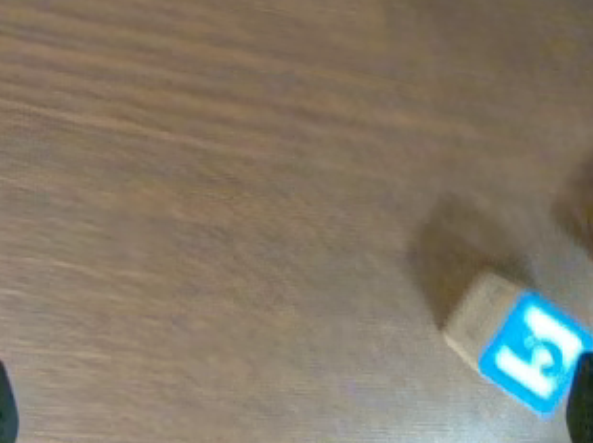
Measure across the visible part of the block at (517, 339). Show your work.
Physical size ~ 3.1 cm
Opposite edges: (490, 381), (544, 300)
Size in pixels = sqrt((544 - 490)**2 + (381 - 300)**2) = 97 px
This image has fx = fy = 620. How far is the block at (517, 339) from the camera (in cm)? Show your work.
Distance from the camera = focal length * physical size / size in pixels = 620 * 3.1 / 97 = 19.8 cm
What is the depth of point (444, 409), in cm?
22.6
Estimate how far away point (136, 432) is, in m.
0.21
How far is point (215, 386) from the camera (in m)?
0.21
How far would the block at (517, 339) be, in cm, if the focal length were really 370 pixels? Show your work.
Distance from the camera = focal length * physical size / size in pixels = 370 * 3.1 / 97 = 11.8 cm
